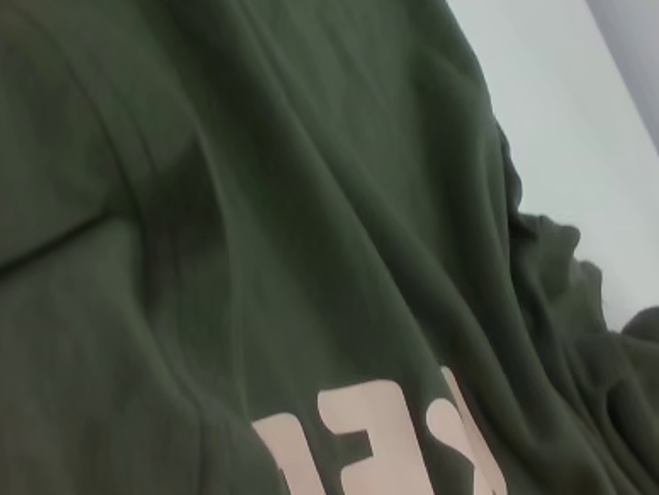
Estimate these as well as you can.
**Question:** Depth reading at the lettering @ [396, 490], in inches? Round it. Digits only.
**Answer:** 11

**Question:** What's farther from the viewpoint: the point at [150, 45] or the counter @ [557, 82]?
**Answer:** counter @ [557, 82]

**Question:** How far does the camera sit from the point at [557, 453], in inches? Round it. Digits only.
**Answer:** 14

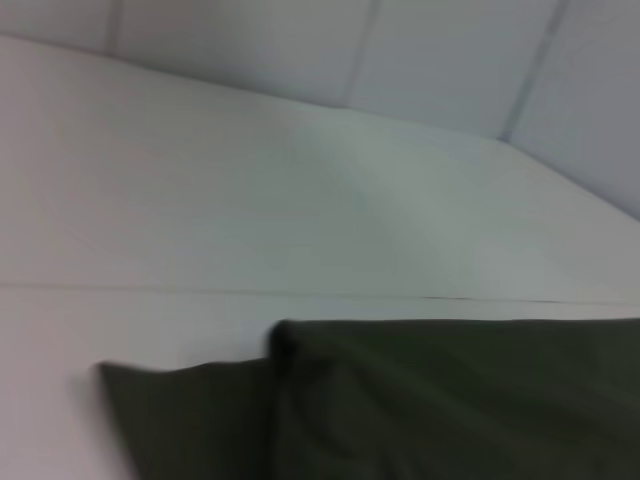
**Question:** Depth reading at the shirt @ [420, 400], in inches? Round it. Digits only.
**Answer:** 14

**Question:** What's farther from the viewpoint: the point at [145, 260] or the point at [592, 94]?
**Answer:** point at [592, 94]

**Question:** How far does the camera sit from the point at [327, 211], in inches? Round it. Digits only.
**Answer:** 24

